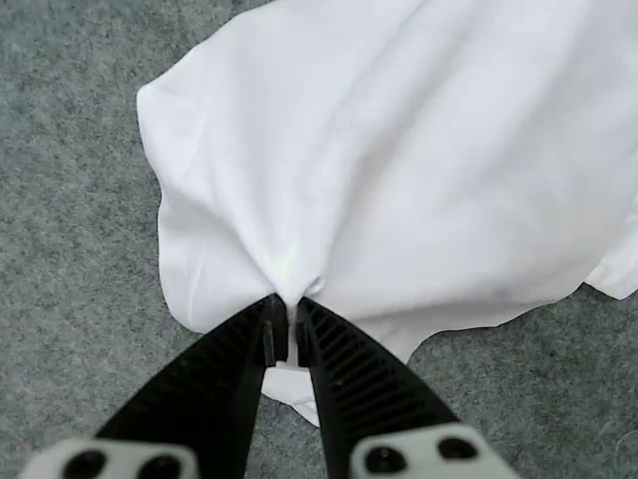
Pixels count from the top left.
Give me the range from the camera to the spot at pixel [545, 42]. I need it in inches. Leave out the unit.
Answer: 6.6
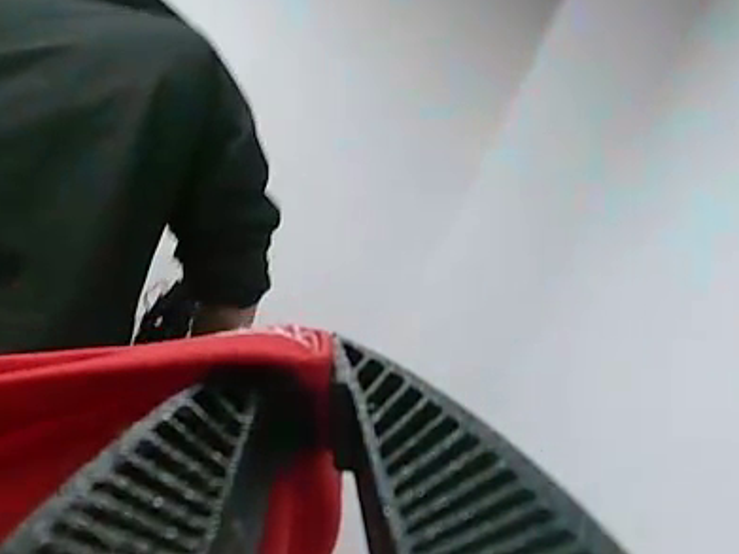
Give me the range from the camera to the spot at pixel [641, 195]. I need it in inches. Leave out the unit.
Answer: 45.1
